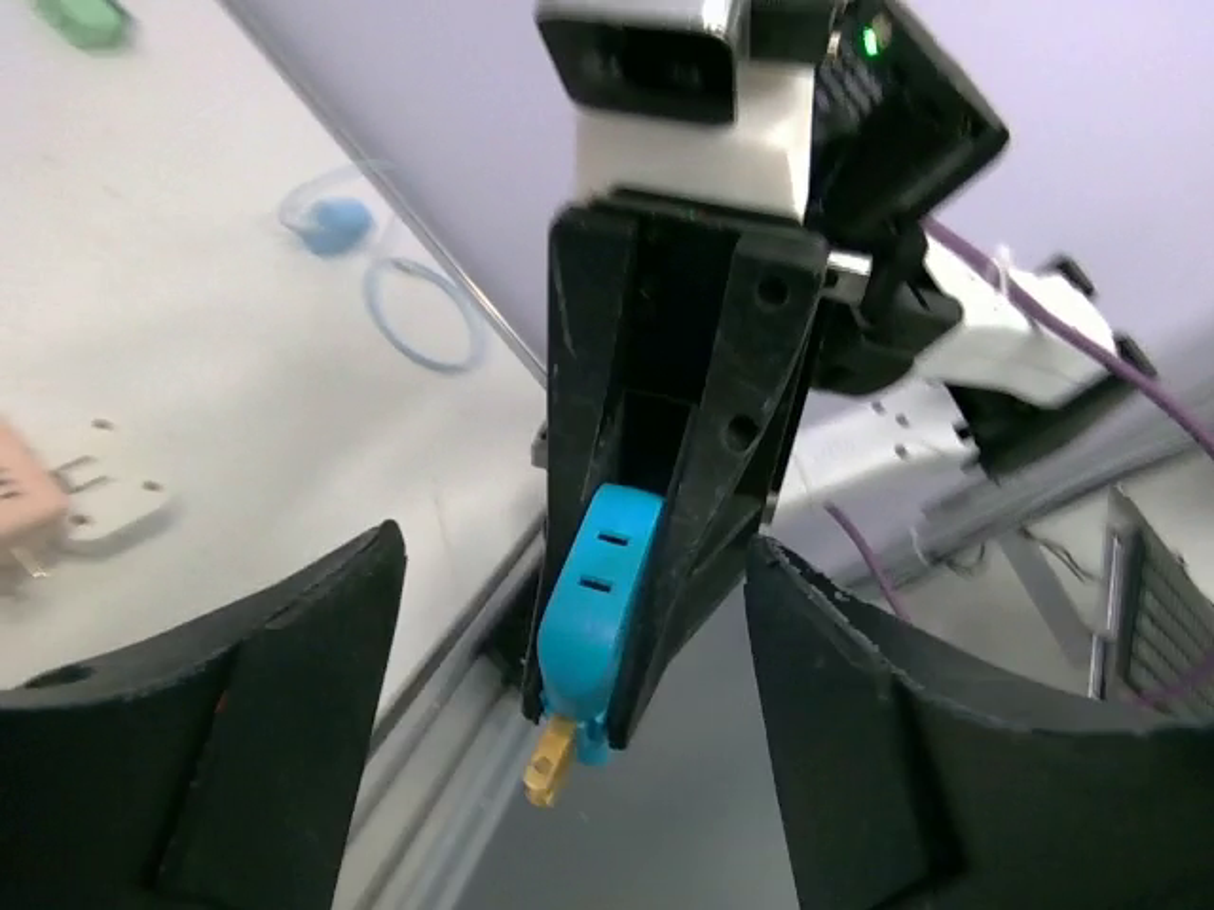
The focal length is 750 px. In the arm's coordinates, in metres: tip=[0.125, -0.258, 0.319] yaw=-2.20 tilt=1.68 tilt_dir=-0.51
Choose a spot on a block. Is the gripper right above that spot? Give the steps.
Block: pixel (604, 598)
Where the gripper would land: (52, 906)
Error right in the picture ≈ 0.023 m
Error up in the picture ≈ 0.008 m
Picture right, in the arm's axes = (cos(yaw), sin(yaw)) = (cos(-2.20), sin(-2.20)) = (-0.589, -0.808)
Picture up, in the arm's axes = (-sin(yaw), cos(yaw)) = (0.808, -0.589)
Move = error right × picture right + error up × picture up = 0.023 × (-0.589, -0.808) + 0.008 × (0.808, -0.589) = (-0.007, -0.023) m
New position = tip + move = (0.125, -0.258) + (-0.007, -0.023) = (0.118, -0.281) m
Length of the move = √((-0.007)² + (-0.023)²) = 0.024 m
Lined up (within 0.02 m)? 0.024 ≥ 0.02, so no
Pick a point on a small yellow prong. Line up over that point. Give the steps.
Small yellow prong: pixel (552, 761)
Where the gripper would land: (52, 906)
Error right in the picture ≈ 0.035 m
Error up in the picture ≈ -0.016 m (as if seen from straight overhead; perspective puts the point's pixel above the landing spot)
Picture right, in the arm's axes = (cos(yaw), sin(yaw)) = (cos(-2.20), sin(-2.20)) = (-0.589, -0.808)
Picture up, in the arm's axes = (-sin(yaw), cos(yaw)) = (0.808, -0.589)
Move = error right × picture right + error up × picture up = 0.035 × (-0.589, -0.808) + (-0.016) × (0.808, -0.589) = (-0.034, -0.019) m
New position = tip + move = (0.125, -0.258) + (-0.034, -0.019) = (0.091, -0.277) m
Length of the move = √((-0.034)² + (-0.019)²) = 0.039 m
Already lined up (within 0.02 m)? 0.039 ≥ 0.02, so no
